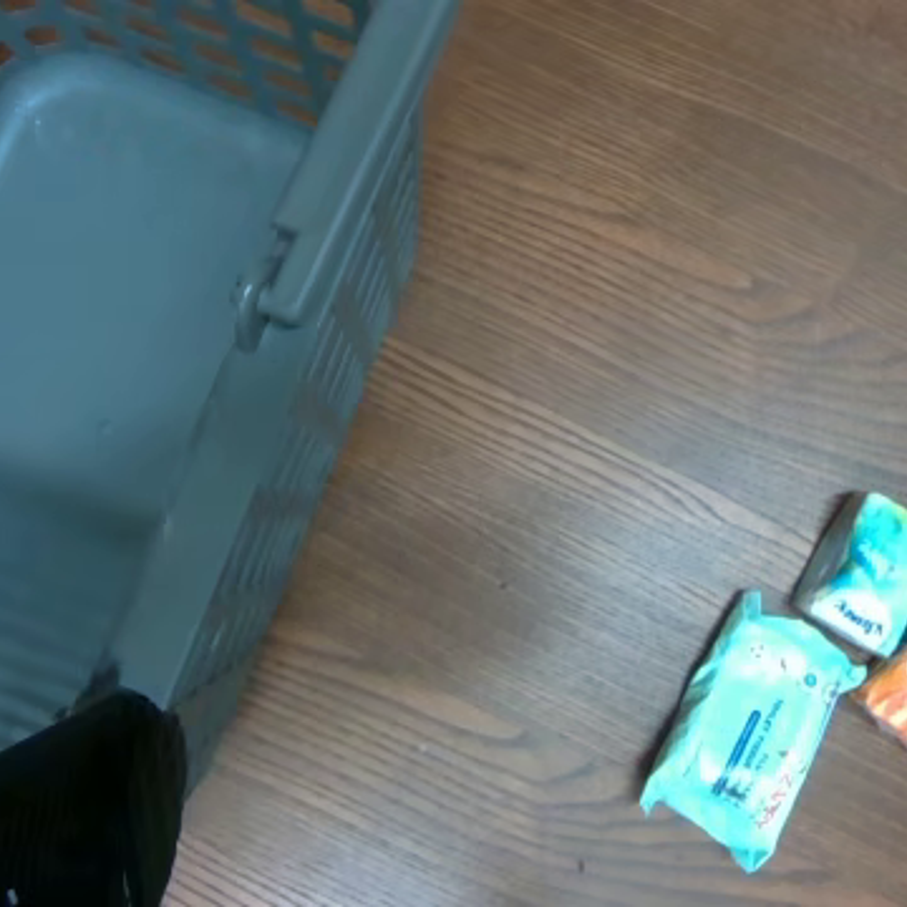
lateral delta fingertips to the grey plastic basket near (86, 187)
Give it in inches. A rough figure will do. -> 10 inches left
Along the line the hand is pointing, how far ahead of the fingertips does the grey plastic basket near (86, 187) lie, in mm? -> 371 millimeters
